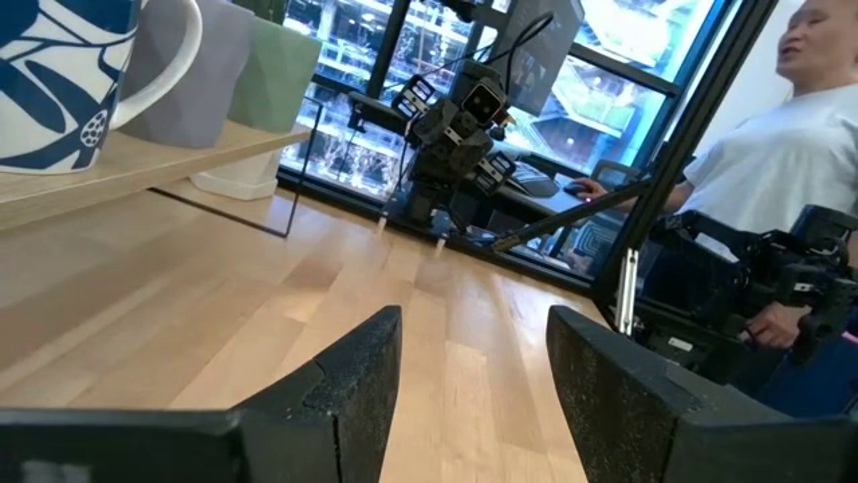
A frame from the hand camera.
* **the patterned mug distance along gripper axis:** 9.1 cm.
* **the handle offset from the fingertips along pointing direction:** 13.9 cm.
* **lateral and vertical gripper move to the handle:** 16.6 cm to the left; 4.8 cm up.
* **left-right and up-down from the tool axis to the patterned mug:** 15.5 cm to the left; 7.5 cm up.
